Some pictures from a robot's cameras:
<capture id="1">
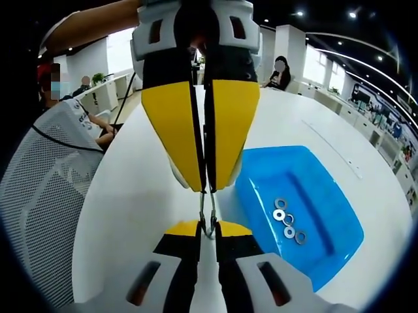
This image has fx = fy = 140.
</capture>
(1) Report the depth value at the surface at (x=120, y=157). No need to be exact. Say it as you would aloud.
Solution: two hundred twenty-two millimetres
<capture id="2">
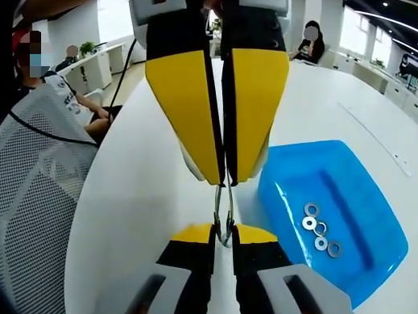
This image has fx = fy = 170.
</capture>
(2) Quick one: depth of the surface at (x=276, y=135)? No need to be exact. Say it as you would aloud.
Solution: two hundred sixty-two millimetres
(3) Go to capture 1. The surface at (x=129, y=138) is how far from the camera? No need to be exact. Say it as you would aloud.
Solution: two hundred seventy-one millimetres
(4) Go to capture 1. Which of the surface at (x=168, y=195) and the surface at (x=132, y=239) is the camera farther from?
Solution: the surface at (x=168, y=195)
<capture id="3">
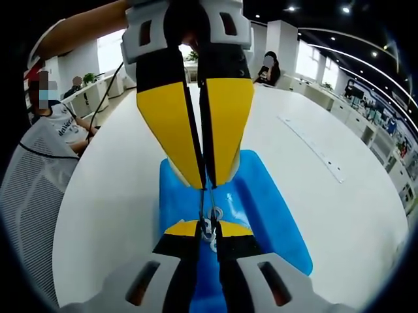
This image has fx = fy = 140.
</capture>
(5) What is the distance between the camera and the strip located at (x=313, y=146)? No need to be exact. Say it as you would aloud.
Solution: two hundred ninety-two millimetres
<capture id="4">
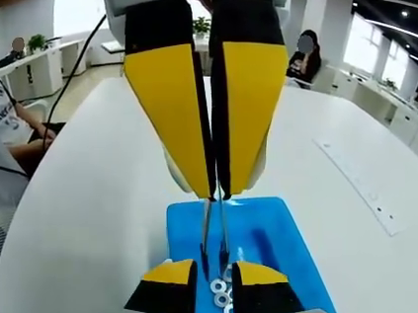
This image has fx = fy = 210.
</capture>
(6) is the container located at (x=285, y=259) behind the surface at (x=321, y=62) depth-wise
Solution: no
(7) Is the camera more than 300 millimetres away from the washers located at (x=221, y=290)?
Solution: no
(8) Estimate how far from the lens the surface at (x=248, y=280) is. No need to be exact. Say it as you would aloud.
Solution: seventy-nine millimetres
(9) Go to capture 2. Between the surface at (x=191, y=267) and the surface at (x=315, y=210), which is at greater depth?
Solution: the surface at (x=315, y=210)
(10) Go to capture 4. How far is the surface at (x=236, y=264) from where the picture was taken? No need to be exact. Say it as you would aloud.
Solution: ninety-six millimetres
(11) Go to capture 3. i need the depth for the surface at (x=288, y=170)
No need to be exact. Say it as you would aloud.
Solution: two hundred twenty-eight millimetres
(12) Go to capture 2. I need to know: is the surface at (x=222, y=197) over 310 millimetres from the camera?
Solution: no
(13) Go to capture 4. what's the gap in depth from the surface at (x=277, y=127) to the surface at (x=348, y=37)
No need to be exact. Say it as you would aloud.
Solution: two thousand eight hundred two millimetres
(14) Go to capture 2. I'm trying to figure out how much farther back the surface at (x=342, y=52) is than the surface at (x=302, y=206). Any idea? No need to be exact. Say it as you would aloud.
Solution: two thousand six hundred eighty-one millimetres
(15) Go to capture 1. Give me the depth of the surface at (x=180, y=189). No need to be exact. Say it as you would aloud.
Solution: one hundred seventy-nine millimetres
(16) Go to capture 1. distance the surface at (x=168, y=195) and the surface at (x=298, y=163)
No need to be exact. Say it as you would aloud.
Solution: one hundred ninety-seven millimetres
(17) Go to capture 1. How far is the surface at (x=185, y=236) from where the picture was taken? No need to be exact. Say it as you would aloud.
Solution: seventy-nine millimetres
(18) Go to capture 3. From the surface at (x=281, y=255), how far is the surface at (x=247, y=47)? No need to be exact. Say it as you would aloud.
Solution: one hundred eighty-five millimetres
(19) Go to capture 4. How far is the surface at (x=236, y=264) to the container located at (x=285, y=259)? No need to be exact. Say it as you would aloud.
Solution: one hundred twenty-three millimetres
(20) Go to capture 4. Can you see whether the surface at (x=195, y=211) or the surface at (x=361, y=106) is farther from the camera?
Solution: the surface at (x=361, y=106)
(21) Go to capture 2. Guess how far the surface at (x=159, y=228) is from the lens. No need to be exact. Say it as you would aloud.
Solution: one hundred fifty-nine millimetres
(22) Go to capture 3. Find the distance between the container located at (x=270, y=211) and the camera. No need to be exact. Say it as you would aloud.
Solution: one hundred thirty-nine millimetres
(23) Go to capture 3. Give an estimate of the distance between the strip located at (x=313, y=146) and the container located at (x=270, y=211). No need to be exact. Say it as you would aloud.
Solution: two hundred seventy-one millimetres
